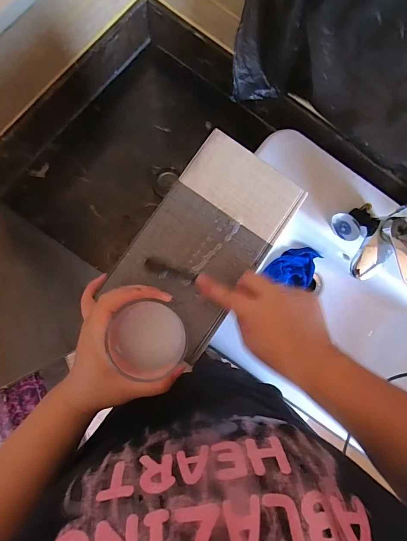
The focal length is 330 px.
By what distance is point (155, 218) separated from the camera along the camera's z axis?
0.379 metres

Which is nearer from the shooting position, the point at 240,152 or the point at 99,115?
the point at 240,152

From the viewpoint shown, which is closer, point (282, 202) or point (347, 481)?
point (347, 481)

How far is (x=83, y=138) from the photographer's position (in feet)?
2.306

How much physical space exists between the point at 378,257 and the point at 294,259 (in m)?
0.186

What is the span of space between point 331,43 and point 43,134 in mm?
547

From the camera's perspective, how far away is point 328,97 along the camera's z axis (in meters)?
0.550

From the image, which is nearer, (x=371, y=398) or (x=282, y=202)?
(x=371, y=398)

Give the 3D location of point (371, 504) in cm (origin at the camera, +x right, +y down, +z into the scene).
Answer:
(15.4, 21.4, 30.0)

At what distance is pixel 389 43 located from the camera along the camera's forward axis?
1.368ft

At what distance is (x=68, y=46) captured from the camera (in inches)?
22.69

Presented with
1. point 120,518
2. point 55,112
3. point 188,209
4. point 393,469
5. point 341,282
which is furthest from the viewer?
point 341,282

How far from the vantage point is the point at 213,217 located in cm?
38.6

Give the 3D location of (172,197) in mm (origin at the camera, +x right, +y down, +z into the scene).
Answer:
(-36, -85, 384)

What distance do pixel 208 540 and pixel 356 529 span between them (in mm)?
83

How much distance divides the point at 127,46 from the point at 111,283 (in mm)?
576

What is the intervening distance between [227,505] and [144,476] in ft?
0.184

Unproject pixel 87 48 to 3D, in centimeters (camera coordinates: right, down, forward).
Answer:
(-21.5, -41.3, 60.9)

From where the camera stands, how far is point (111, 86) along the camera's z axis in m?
0.703

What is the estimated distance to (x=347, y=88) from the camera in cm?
51.5

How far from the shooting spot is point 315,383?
1.015ft

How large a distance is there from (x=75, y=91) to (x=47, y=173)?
0.173m

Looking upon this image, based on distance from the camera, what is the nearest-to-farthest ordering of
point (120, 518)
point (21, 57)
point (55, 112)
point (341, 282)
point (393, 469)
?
point (120, 518)
point (393, 469)
point (21, 57)
point (55, 112)
point (341, 282)
